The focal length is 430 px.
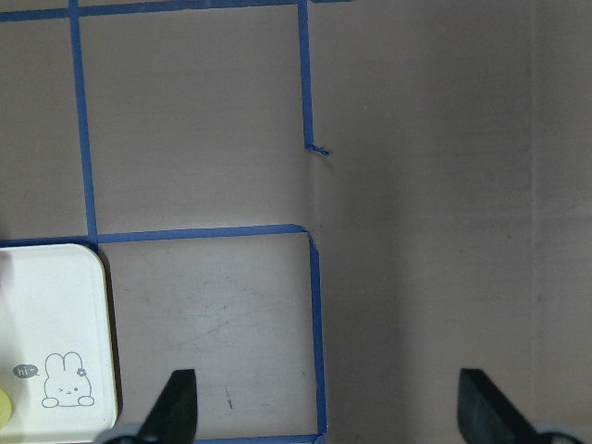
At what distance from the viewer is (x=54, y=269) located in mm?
466

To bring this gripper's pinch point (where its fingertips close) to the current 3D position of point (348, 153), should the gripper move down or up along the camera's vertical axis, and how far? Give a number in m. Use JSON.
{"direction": "up", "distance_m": 0.132}

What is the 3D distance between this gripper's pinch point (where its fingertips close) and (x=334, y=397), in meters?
0.35

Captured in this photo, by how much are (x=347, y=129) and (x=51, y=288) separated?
0.37m

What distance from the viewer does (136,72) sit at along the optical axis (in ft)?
1.49

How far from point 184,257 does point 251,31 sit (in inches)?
9.89

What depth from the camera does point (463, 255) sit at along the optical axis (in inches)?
18.41

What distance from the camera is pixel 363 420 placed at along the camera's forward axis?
481mm

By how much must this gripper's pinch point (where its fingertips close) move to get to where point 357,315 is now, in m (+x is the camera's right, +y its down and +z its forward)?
(0.052, 0.046, 0.312)

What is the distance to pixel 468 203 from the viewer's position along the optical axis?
463 mm

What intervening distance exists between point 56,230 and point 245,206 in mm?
208

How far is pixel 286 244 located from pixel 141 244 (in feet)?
0.52

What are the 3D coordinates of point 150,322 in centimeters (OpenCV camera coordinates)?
(-16.5, 11.2, 47.3)

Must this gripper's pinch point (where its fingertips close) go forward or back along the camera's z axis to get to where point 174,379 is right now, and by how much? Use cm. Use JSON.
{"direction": "back", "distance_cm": 2.5}

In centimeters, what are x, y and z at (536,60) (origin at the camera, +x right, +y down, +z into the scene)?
(25.1, -17.1, 45.2)

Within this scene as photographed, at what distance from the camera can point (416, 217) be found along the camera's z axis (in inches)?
18.29

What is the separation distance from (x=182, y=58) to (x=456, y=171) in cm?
31.6

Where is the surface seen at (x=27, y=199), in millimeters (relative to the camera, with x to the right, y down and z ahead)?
(-296, -24, 463)

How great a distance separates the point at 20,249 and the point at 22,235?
0.050 feet

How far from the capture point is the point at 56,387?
0.48m

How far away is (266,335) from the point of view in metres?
0.47

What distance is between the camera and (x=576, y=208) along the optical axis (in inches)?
18.27
